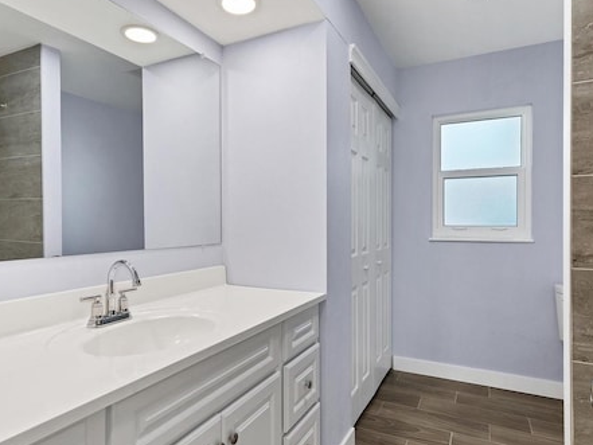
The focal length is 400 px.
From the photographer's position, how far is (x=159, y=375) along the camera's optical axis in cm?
84

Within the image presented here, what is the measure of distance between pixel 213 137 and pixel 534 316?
2.49 metres

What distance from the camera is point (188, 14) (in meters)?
1.78

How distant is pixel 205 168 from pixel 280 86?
0.52 m

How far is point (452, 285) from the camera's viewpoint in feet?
10.3

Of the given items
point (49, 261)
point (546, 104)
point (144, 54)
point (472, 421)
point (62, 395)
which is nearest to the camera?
point (62, 395)

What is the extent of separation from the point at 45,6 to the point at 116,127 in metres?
0.45

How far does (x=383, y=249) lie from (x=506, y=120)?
127 centimetres

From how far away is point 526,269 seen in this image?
116 inches

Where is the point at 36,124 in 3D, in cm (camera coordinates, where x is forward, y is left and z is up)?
(125, 83, 31)

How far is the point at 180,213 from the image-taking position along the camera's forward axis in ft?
6.06

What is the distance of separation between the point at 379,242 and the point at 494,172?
100cm

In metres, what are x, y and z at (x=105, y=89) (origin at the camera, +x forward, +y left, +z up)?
(1.55, 0.74, 0.51)

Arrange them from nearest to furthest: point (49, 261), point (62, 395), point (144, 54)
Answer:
point (62, 395) < point (49, 261) < point (144, 54)

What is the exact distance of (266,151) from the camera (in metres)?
1.94

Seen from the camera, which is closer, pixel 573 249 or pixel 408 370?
pixel 573 249

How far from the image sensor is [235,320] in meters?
1.28

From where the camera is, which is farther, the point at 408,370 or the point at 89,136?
the point at 408,370

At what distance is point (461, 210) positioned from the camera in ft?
10.4

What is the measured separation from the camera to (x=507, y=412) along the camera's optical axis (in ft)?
8.52

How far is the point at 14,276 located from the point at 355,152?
175cm

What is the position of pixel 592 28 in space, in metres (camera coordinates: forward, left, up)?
(1.36, -0.91, 0.59)

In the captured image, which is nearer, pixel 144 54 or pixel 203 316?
pixel 203 316
